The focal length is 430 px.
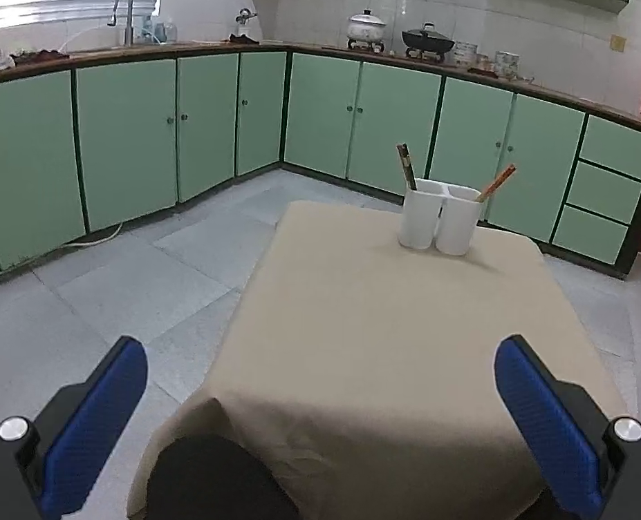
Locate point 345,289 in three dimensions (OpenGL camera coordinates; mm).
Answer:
(40, -48, -693)

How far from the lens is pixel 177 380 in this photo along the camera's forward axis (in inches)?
43.83

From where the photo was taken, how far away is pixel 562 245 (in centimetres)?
192.3

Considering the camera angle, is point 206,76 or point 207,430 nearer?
point 207,430

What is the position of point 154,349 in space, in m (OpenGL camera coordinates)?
(-0.499, -0.276, -1.202)

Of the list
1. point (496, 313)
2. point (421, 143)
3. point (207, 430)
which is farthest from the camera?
point (421, 143)

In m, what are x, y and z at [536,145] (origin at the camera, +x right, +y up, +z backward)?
(1.041, 0.533, -1.801)

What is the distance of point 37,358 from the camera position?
3.474 ft

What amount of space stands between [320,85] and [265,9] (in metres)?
0.987

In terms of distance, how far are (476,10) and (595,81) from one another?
832 millimetres

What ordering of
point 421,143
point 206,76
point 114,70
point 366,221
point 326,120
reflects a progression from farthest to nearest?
point 326,120, point 421,143, point 206,76, point 114,70, point 366,221

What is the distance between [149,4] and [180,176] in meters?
1.056

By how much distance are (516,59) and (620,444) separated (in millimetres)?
2187

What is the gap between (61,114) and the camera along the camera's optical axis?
129.9cm

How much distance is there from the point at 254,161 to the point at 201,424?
2101mm

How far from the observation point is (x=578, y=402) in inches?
3.45

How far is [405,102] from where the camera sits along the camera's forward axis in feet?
6.804

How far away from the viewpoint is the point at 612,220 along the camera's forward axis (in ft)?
5.655

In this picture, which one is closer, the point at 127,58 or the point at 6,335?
the point at 6,335

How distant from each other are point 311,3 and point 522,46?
59.28 inches

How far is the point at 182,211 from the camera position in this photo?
202.1 centimetres

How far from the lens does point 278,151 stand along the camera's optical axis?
2.596 meters

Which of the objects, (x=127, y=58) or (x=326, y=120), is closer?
(x=127, y=58)
